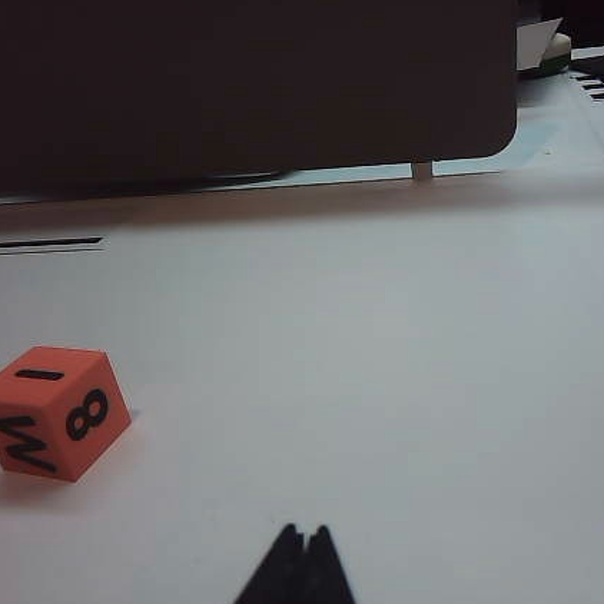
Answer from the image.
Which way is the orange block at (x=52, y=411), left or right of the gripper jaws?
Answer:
The orange block at (x=52, y=411)? left.
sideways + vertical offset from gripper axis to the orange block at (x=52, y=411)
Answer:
You'd move 15.7 cm to the left and 13.9 cm down.
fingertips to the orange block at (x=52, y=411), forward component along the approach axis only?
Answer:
Around 18.8 cm to go.
